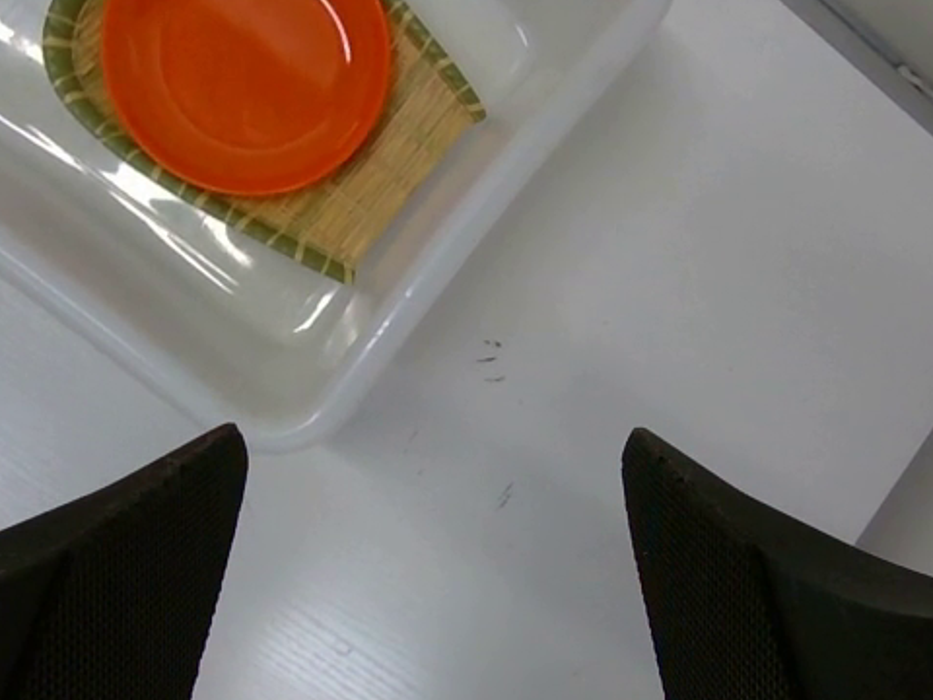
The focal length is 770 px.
Question: From the point of view of a person staring straight into this camera, is the tan woven tray near [325, 226] toward their right or left?
Answer: right

Question: Which half of the frame is the better place to drop a tool that must not touch the orange plate near [247, 51], right or left?
Answer: right

